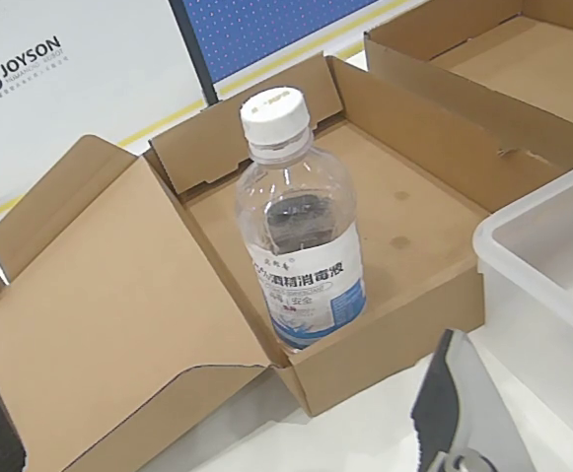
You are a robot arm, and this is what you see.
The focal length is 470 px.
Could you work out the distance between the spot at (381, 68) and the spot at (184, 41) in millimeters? 2079
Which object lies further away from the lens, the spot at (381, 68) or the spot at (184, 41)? spot at (184, 41)
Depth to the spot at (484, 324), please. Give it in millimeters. 323
